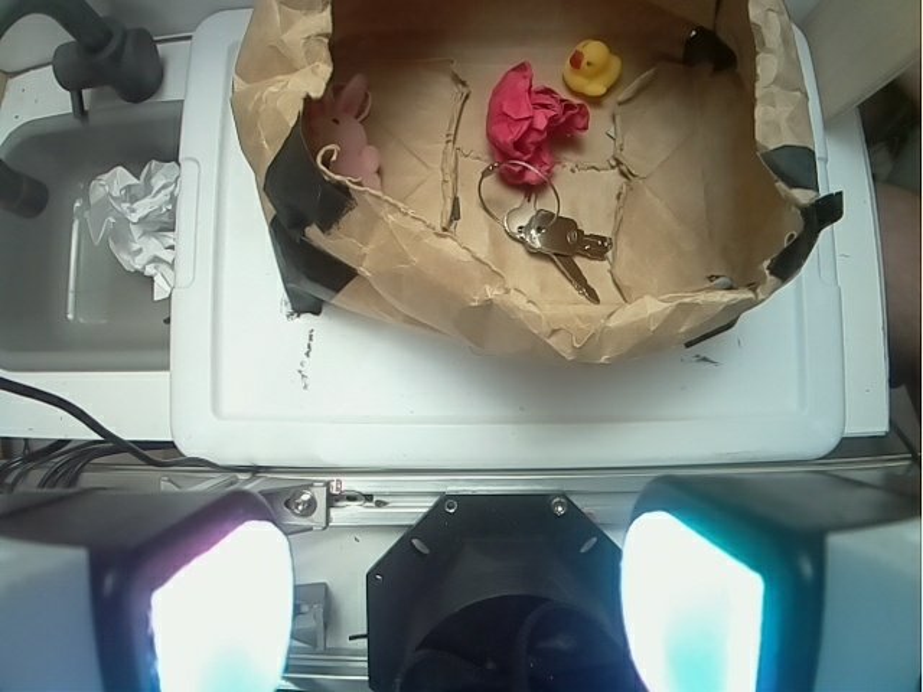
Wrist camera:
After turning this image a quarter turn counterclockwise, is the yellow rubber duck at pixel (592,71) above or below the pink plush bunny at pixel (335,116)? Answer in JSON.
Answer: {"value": "above"}
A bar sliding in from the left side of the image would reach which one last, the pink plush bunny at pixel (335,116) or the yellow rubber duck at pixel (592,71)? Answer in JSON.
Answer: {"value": "the yellow rubber duck"}
